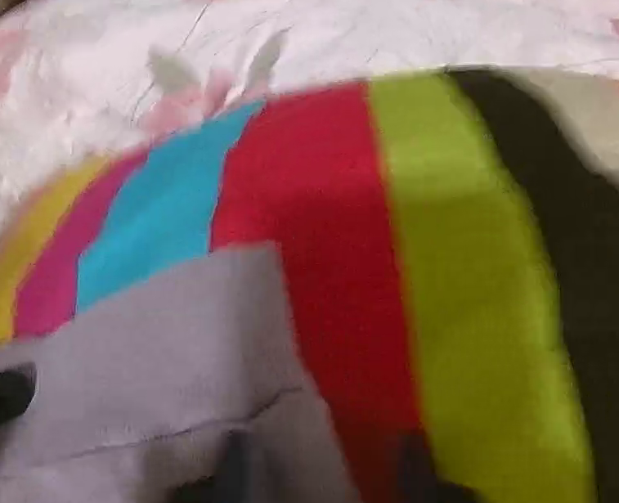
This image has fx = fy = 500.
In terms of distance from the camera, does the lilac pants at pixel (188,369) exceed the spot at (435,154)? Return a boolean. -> False
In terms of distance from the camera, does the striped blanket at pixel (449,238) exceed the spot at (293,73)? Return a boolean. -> False
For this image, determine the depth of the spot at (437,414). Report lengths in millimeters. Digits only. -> 123
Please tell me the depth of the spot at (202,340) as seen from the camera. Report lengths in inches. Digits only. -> 5.7
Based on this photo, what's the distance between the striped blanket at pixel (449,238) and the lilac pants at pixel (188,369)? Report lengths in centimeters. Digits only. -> 8.9
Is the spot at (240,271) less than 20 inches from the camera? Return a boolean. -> True
